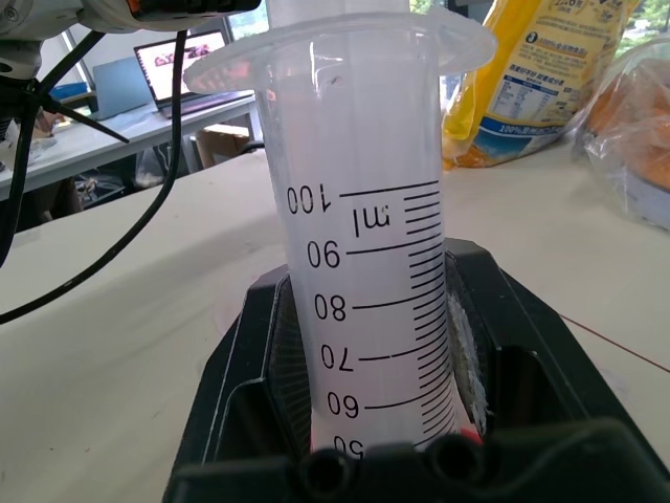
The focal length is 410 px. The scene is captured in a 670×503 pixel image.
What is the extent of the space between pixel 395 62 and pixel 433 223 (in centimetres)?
2.8

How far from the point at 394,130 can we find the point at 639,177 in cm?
34.2

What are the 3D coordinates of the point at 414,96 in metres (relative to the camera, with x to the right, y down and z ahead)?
(0.015, -0.027, 0.071)

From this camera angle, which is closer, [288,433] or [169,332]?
[288,433]

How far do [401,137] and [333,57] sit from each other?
0.056 feet

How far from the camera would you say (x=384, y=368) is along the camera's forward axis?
76mm

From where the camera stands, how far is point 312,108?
0.068m

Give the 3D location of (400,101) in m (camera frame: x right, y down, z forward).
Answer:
(0.012, -0.026, 0.070)

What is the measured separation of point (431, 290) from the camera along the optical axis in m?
0.074

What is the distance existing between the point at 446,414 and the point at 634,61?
487mm

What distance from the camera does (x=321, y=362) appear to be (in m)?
0.078

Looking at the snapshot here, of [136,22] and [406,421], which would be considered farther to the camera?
[136,22]

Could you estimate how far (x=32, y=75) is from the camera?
21.4cm

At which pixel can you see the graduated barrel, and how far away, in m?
(366, 305), 0.073 m

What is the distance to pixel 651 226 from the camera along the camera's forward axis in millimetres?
326

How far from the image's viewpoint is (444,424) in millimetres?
82

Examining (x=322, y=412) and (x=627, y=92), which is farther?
(x=627, y=92)

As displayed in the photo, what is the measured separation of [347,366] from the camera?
0.077 metres
